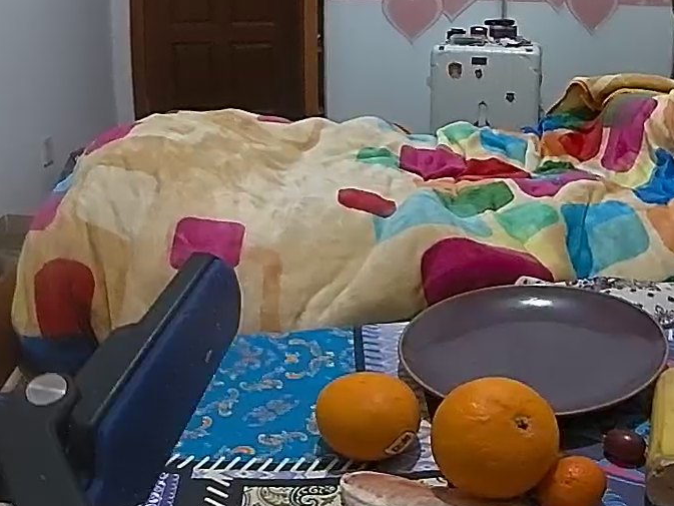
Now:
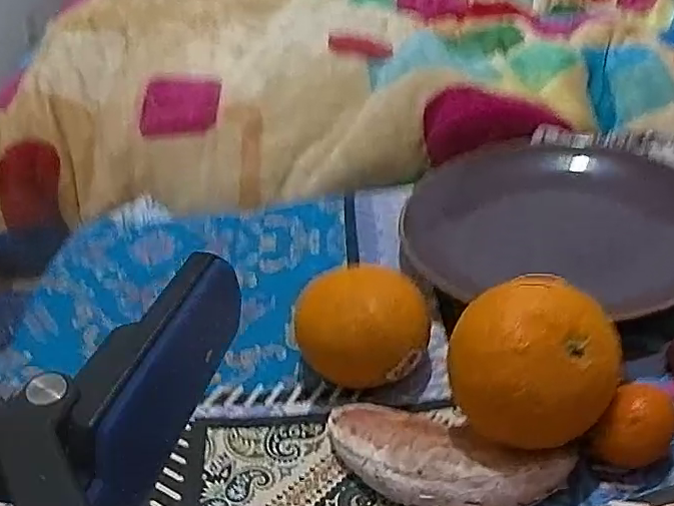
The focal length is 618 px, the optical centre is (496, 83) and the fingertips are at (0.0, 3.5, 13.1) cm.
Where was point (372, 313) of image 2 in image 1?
[376, 403]
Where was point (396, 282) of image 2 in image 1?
[395, 384]
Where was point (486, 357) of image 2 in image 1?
[457, 427]
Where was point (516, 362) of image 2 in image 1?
[479, 429]
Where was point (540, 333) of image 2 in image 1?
[497, 411]
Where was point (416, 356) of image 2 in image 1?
[409, 437]
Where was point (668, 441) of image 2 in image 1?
[598, 498]
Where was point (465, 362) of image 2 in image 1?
[442, 431]
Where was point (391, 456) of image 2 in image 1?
[387, 502]
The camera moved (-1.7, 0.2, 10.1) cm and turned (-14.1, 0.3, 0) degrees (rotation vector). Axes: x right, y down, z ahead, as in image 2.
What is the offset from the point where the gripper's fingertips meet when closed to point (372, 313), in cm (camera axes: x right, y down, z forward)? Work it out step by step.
In image 1: (376, 403)
Lens distortion: too large to triangulate
Depth by eye ~ 24.7 cm
Right of the camera ~ -5.3 cm
Down from the camera ~ 9.8 cm
Offset = (right, down, depth) - fingertips = (-5.3, 9.8, 24.7) - (0.0, 3.5, 13.1) = (-5.3, 6.3, 11.6) cm
Would the fingertips close on that exact spot? no
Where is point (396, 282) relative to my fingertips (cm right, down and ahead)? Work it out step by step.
In image 1: (395, 384)
Lens distortion: too large to triangulate
Depth by eye ~ 26.7 cm
Right of the camera ~ -4.5 cm
Down from the camera ~ 9.0 cm
Offset = (right, down, depth) - fingertips = (-4.5, 9.0, 26.7) - (0.0, 3.5, 13.1) = (-4.5, 5.5, 13.6) cm
Would the fingertips close on that exact spot? no
